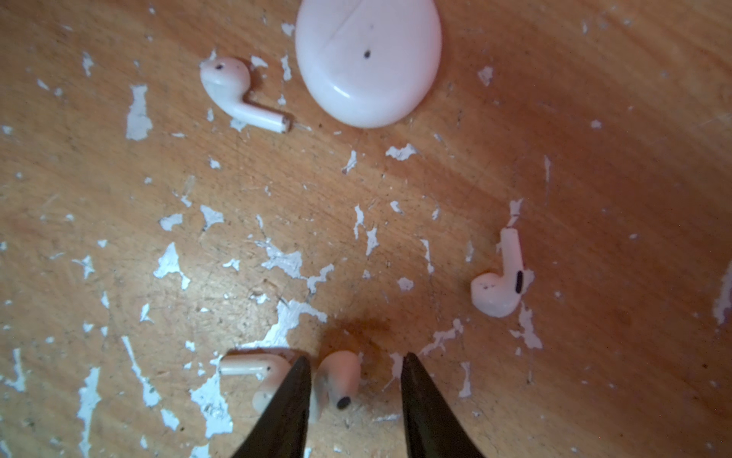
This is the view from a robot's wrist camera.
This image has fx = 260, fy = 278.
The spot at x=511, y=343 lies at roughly 10.9 cm from the camera.
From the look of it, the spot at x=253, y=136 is 10.0 cm from the camera.
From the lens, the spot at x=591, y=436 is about 11.3 cm away.
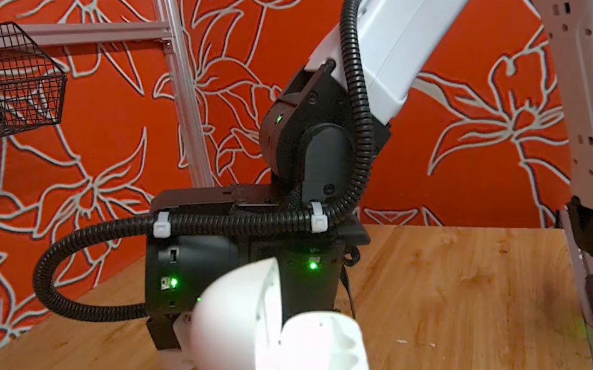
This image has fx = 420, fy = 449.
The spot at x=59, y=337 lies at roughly 60.2 cm from the camera.
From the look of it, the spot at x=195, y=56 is 92.3 cm from the camera.
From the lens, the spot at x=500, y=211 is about 73.3 cm away.
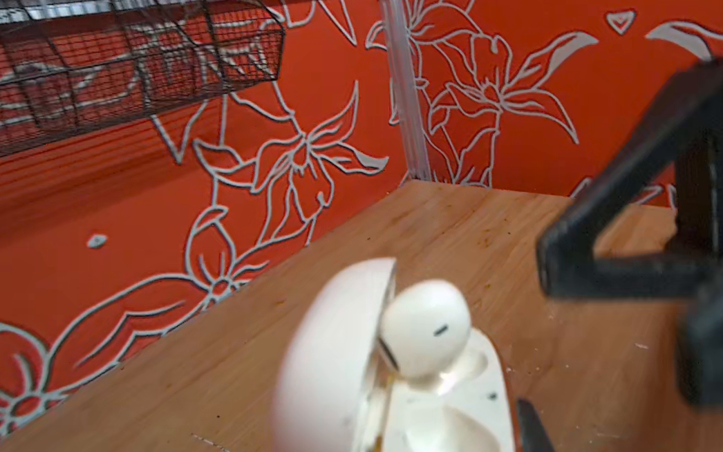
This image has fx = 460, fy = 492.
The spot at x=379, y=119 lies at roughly 93.4 cm from the camera.
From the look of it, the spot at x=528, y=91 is 77.4 cm from the camera.
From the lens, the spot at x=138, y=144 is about 64.9 cm away.
